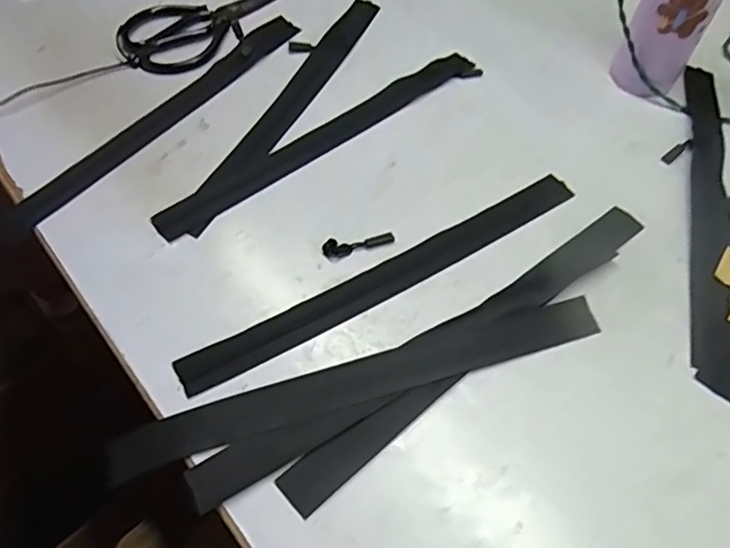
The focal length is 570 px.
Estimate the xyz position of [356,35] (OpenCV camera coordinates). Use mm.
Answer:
(-9, -254, 608)

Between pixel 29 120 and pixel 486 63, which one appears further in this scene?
pixel 486 63

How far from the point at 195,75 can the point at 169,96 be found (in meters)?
0.04

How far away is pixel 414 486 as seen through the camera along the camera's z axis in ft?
1.20

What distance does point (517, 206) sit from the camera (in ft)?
1.61

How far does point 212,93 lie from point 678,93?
461 millimetres

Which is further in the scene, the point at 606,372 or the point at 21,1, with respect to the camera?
the point at 21,1

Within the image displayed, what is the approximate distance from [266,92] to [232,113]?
41mm

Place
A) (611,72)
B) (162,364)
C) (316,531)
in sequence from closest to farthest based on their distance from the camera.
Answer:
(316,531)
(162,364)
(611,72)

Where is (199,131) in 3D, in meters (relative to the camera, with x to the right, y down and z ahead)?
(-0.153, -0.132, 0.528)

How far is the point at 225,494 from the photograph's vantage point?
13.94 inches

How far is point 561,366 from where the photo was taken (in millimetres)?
410

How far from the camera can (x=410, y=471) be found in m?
0.37

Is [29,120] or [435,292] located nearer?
[435,292]

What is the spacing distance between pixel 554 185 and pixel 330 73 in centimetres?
24.8

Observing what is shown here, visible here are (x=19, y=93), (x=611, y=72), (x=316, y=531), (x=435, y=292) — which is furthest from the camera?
(x=611, y=72)

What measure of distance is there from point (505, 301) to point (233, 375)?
20.9cm

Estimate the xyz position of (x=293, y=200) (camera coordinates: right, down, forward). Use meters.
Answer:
(-0.060, -0.062, 0.479)

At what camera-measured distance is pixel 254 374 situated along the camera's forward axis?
0.40 meters

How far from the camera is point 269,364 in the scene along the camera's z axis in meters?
0.41

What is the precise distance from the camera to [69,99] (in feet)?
1.81

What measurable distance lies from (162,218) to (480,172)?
10.96 inches

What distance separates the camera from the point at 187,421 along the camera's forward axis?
381mm
